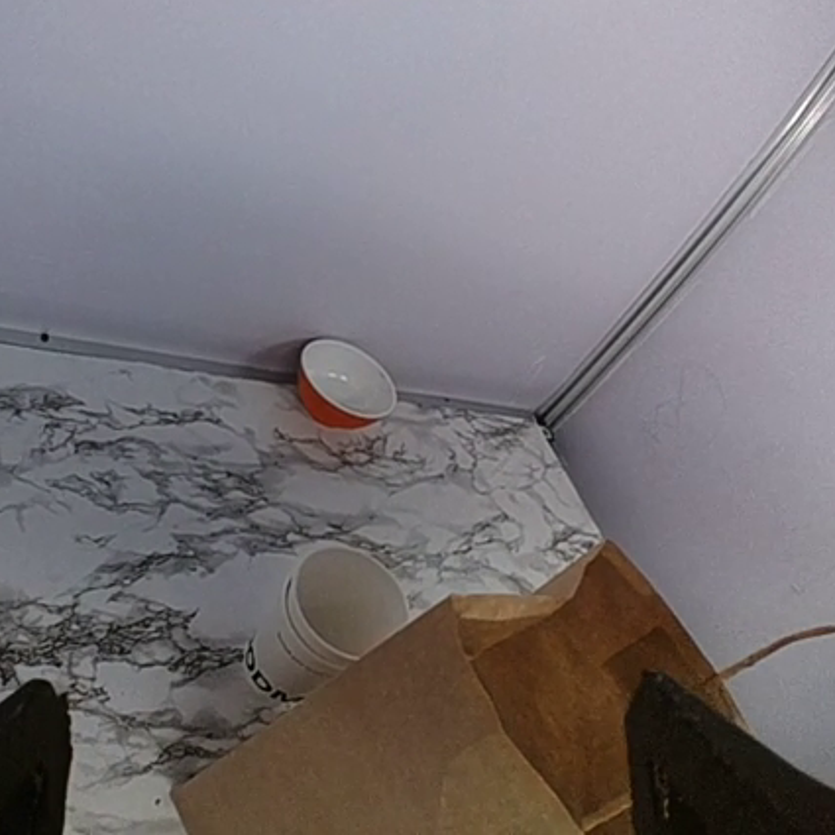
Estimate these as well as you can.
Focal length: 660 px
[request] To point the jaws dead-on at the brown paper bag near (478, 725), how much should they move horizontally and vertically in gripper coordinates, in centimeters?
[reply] right by 4.4 cm, down by 9.7 cm
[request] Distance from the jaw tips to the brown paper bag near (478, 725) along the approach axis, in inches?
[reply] 2.6 in
